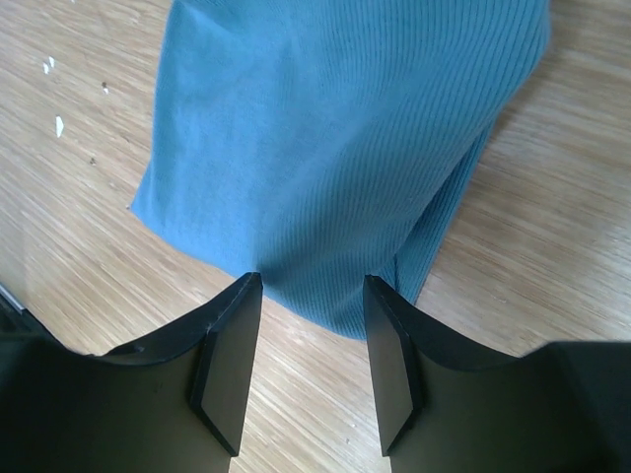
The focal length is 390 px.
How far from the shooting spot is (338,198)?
135 millimetres

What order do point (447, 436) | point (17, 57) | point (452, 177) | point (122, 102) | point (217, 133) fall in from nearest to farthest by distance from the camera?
1. point (447, 436)
2. point (452, 177)
3. point (217, 133)
4. point (122, 102)
5. point (17, 57)

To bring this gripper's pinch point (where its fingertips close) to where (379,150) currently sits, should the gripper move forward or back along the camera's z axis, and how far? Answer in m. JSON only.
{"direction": "back", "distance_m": 0.022}

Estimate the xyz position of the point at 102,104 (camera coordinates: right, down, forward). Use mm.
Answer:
(-143, -88, 255)

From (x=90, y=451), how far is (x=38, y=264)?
1.317 feet

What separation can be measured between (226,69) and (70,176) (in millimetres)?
196

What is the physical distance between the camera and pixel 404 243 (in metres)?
0.159

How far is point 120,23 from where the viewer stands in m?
0.227

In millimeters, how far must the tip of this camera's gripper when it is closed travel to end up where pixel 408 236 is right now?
45

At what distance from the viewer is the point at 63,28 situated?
0.257 meters

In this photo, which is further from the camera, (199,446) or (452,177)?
(452,177)

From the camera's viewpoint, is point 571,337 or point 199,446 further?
point 571,337

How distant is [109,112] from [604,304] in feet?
0.935

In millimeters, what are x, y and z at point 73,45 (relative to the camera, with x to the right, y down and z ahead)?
(-163, -128, 256)

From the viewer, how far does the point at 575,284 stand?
0.443ft

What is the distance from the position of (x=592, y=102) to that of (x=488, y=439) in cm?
11.8

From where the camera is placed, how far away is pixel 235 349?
0.344 ft

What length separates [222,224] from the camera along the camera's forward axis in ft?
0.584

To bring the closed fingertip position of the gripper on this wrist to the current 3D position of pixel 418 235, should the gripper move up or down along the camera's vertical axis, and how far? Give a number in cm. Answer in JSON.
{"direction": "up", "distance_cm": 1.8}

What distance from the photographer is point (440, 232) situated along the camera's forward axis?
15.3 cm

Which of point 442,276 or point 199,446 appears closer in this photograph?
point 199,446

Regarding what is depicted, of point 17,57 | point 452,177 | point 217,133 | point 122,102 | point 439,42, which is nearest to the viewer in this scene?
point 439,42

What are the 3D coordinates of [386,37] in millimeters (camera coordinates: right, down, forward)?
(24, -69, 132)

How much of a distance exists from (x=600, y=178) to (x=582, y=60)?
0.038 m

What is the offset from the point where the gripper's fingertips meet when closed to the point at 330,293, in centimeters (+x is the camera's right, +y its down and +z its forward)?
(0.8, 0.5, 0.6)

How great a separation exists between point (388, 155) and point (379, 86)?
27mm

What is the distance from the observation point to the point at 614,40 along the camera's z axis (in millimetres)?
115
